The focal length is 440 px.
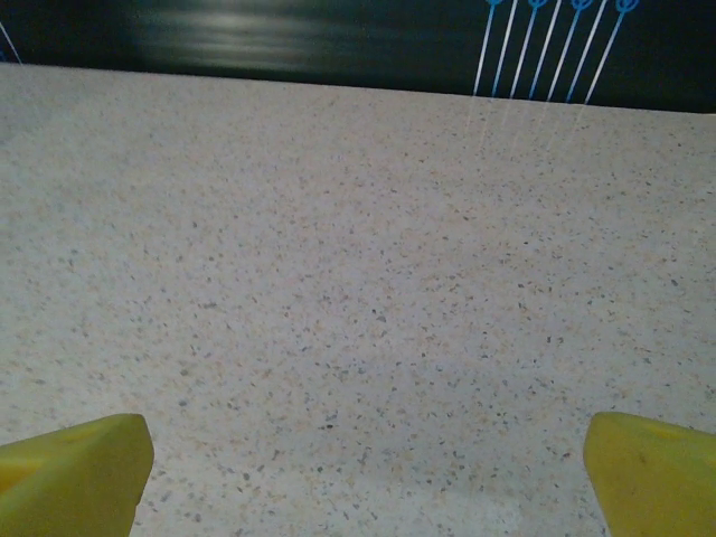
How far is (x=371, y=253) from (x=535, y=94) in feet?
0.931

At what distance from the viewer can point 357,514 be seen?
0.187m

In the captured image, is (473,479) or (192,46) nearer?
(473,479)

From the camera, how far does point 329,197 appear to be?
0.327m

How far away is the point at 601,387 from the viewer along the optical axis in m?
0.227

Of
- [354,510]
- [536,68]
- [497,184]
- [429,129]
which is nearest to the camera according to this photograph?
[354,510]

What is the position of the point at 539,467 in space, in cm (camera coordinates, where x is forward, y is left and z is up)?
(20.1, -8.3, -9.0)

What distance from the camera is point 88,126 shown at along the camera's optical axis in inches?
15.27

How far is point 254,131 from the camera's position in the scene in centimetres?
38.6

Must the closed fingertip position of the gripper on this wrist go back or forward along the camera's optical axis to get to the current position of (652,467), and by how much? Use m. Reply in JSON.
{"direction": "back", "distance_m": 0.020}

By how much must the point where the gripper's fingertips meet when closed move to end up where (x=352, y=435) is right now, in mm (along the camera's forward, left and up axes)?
(116, 5, -43)

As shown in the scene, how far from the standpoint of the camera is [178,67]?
1.551 ft

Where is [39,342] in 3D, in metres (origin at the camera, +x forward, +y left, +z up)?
(0.241, 0.178, -0.039)

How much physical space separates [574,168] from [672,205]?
0.076 metres

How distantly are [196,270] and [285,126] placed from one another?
0.576 feet

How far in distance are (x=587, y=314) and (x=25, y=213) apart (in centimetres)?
38.5

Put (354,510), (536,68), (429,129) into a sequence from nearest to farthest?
(354,510) < (429,129) < (536,68)

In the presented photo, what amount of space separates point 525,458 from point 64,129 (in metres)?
0.442

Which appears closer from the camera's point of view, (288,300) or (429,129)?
(288,300)

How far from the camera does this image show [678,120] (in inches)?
16.19

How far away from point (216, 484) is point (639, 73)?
0.490 meters

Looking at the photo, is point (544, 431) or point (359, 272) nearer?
point (544, 431)

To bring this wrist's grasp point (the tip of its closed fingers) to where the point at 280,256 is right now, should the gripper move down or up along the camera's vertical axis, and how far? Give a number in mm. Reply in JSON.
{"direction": "up", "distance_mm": 45}

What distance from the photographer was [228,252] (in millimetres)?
289

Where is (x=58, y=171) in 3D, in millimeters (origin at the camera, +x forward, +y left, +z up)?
(344, 239, 80)

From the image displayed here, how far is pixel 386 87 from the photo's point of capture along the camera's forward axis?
0.459m

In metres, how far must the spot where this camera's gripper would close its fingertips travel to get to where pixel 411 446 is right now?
0.125
